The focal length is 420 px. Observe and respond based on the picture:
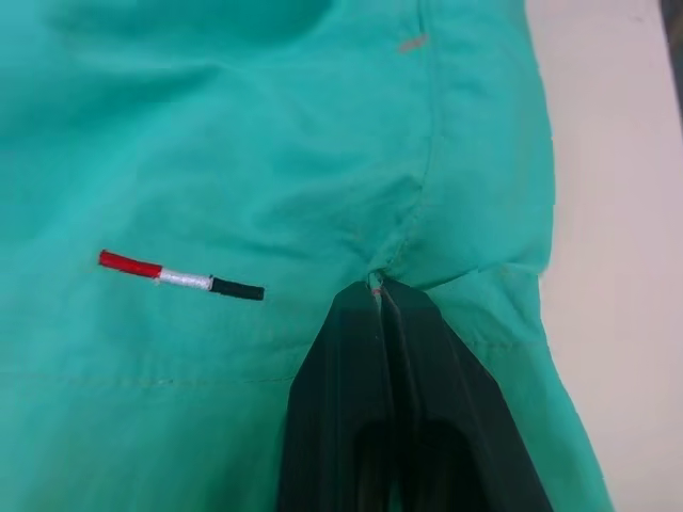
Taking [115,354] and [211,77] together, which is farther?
[211,77]

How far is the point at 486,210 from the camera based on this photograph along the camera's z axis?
0.328 feet

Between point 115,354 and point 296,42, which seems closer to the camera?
point 115,354

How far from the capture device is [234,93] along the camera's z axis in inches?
4.54

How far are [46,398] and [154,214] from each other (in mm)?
45

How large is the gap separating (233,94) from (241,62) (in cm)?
1.1

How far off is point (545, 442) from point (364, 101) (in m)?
0.091

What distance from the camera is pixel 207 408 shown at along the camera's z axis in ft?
0.284

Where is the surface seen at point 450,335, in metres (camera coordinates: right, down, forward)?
(0.019, 0.013, 0.072)

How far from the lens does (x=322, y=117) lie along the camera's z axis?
11.2cm

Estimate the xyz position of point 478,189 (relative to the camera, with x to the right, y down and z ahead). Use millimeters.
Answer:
(33, -17, 101)

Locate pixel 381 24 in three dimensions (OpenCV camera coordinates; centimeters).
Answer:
(1.1, -6.7, 11.9)

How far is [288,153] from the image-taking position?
0.108 metres

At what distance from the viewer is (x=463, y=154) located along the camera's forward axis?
104 millimetres

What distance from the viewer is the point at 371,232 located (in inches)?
4.03

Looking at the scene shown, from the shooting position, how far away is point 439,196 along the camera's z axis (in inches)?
3.92

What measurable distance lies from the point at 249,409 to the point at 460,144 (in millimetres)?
79

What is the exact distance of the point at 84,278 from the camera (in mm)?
93

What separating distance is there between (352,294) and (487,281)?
3.5 centimetres

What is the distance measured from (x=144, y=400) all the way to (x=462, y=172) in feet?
0.287
